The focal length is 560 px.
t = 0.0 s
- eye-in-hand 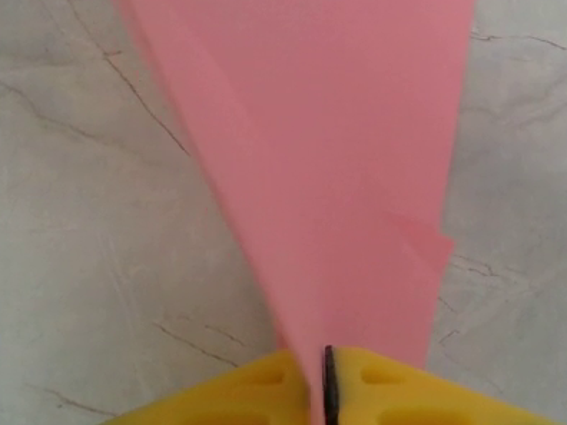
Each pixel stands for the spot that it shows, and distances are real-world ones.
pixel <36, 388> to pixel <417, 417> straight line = 7.1 centimeters.
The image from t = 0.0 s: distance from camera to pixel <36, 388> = 10.6 centimeters.
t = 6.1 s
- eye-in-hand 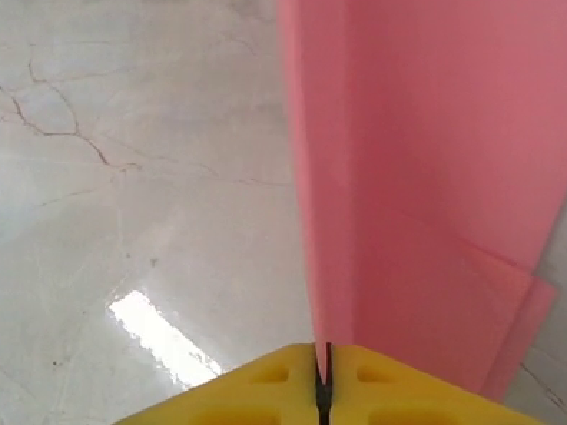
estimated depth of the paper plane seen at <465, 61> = 10.7 centimeters.
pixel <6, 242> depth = 14.1 centimeters.
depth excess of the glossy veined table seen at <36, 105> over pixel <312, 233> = 2.5 centimeters.
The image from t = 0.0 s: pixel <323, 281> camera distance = 11.7 centimeters.
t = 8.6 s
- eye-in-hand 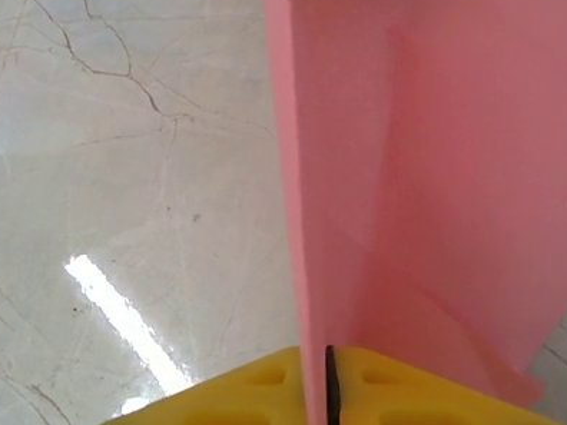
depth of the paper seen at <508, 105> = 10.4 centimeters.
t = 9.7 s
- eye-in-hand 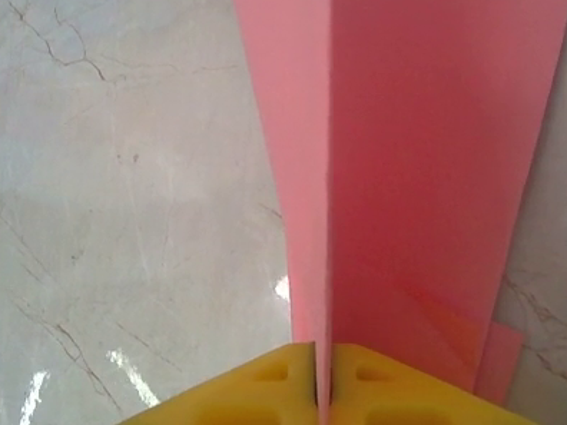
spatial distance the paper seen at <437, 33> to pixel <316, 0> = 2.7 centimeters.
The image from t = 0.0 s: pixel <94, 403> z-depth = 10.8 centimeters.
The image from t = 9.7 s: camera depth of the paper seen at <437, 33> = 9.0 centimeters.
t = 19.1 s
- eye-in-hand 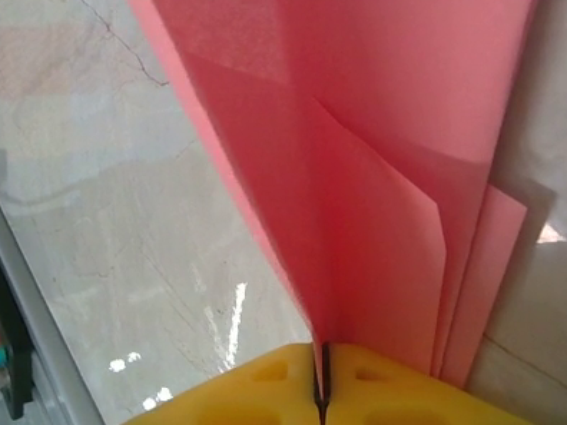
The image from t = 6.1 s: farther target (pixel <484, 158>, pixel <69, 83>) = Pixel <69, 83>.
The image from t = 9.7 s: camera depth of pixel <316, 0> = 10.5 centimeters.
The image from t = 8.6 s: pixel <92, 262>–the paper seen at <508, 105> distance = 9.3 centimeters.
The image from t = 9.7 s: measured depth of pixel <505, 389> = 8.3 centimeters.
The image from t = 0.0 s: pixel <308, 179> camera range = 11.9 centimeters.
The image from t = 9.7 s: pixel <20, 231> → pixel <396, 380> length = 13.0 centimeters.
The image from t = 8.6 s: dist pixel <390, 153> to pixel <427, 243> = 1.9 centimeters.
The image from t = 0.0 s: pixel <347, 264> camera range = 11.9 centimeters.
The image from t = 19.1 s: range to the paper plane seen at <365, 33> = 7.2 centimeters.
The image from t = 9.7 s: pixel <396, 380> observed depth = 7.8 centimeters.
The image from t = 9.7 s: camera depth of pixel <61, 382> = 15.2 centimeters.
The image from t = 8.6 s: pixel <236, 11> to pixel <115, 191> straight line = 4.9 centimeters.
